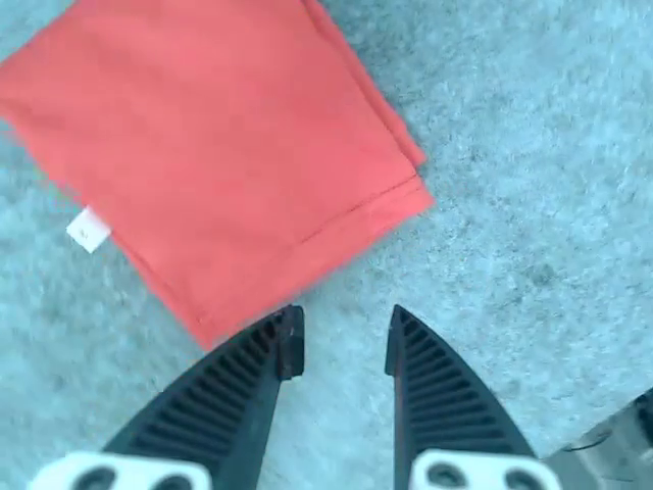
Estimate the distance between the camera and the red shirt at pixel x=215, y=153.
Approx. 0.208 meters
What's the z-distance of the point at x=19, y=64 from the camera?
Approx. 0.199 meters
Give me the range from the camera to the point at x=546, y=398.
Approx. 0.276 meters
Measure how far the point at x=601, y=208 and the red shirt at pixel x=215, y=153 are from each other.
Approx. 0.208 meters
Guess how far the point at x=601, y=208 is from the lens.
Approx. 0.256 meters
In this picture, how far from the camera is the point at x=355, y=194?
Approx. 0.221 meters
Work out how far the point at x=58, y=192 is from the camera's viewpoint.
Approx. 0.235 meters
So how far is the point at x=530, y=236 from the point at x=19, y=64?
Approx. 0.262 meters
